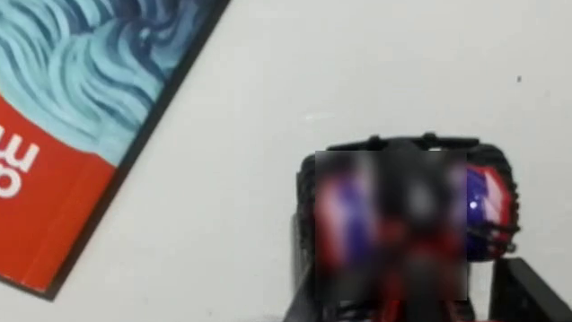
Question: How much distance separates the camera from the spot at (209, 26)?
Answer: 0.186m

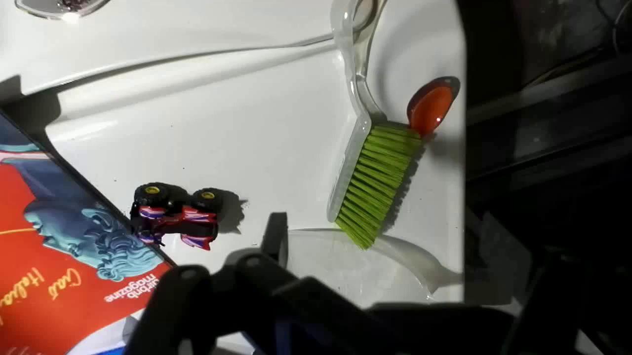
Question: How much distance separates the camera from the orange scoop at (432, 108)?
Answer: 0.370m

